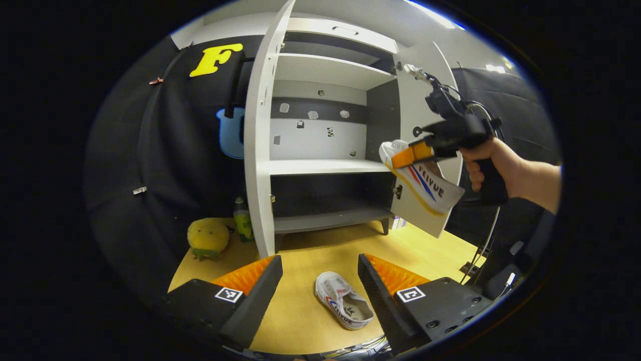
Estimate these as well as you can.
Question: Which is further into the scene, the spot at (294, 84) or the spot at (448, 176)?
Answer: The spot at (294, 84)

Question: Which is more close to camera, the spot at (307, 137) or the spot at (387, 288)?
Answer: The spot at (387, 288)

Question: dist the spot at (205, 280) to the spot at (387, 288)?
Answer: 49.9 cm

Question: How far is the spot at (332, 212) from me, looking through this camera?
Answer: 56.7 cm

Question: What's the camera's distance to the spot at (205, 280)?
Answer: 28.8 cm

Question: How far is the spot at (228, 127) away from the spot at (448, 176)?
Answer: 90.3 cm

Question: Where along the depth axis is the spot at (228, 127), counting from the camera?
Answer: 65.0 cm

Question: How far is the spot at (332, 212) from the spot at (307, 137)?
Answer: 37.8 cm

